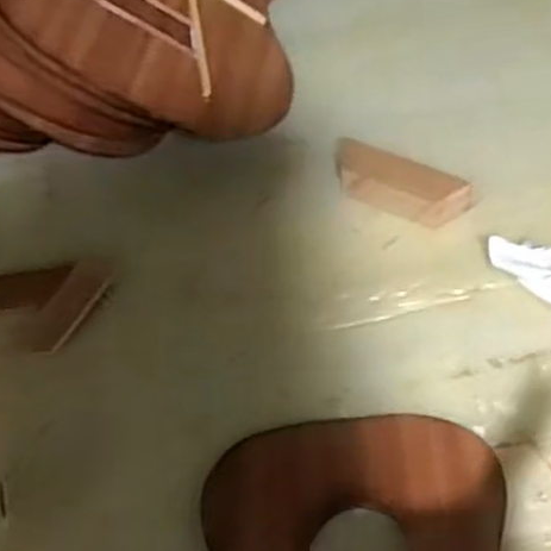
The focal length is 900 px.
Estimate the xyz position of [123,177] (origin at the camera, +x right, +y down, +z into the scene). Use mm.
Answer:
(-118, -74, 759)

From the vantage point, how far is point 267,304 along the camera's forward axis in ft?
2.171

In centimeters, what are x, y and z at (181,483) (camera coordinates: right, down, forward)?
(-6.1, 13.5, 57.8)

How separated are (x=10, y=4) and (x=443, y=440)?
1.397 ft

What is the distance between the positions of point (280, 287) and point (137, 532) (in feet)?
0.681

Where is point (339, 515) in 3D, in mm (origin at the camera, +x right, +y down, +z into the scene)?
(40, 152, 553)

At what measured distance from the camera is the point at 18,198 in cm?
75.5

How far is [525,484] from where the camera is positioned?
550mm

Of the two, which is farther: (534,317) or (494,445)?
(534,317)

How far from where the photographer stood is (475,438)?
574 mm

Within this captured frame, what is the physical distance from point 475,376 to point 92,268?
11.64 inches

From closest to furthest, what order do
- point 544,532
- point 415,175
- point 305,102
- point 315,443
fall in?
1. point 544,532
2. point 315,443
3. point 415,175
4. point 305,102

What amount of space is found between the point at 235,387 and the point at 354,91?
0.977 ft

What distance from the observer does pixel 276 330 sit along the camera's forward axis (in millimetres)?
645

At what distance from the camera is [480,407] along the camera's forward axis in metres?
0.592

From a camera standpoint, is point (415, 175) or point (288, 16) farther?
point (288, 16)

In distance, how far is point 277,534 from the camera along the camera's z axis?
21.71 inches

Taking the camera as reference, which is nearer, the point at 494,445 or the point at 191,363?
the point at 494,445

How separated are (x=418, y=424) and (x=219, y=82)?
0.323 metres

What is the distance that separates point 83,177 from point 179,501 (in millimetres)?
304

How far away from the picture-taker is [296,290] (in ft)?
2.186

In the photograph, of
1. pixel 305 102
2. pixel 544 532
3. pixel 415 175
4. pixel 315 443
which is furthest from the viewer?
pixel 305 102

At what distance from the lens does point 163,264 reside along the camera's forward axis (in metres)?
0.695
